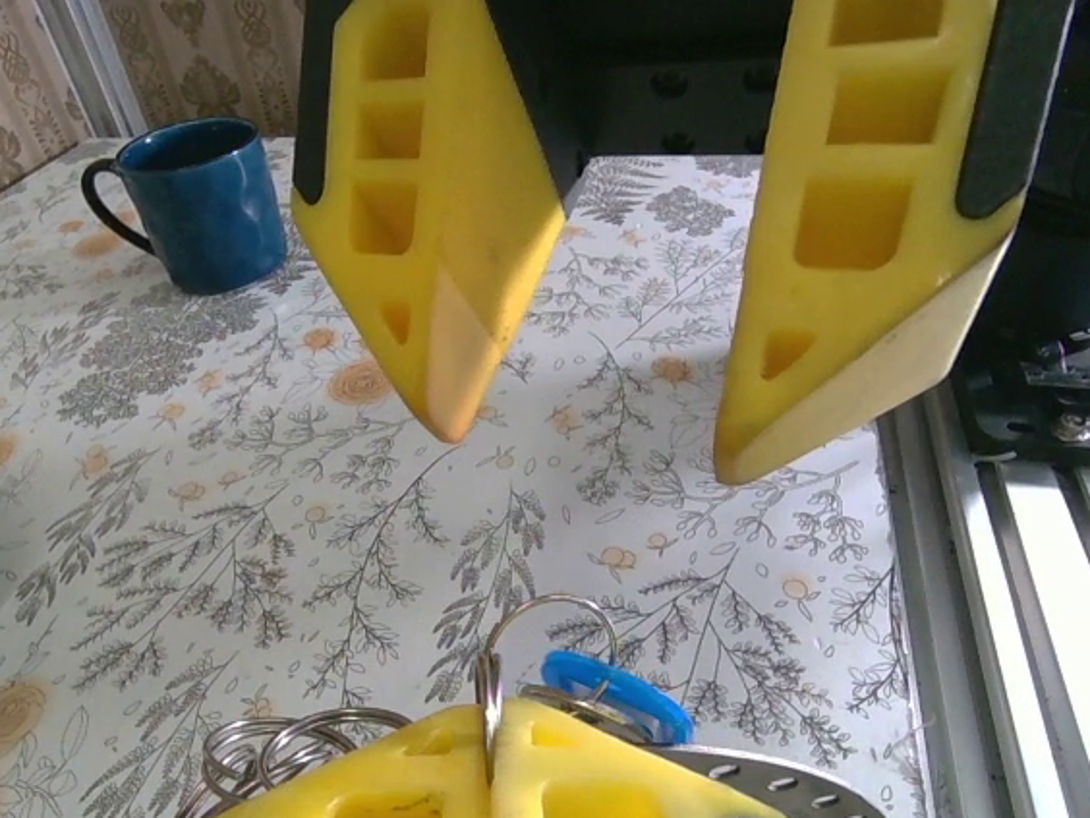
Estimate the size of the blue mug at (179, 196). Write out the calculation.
Physical size ≈ 11.3 cm
Edges: (162, 128), (204, 295)
Size in the image = √((204 - 162)² + (295 - 128)²) = 172 px
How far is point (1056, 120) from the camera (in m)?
0.287
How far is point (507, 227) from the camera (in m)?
0.120
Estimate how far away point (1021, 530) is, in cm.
29.4
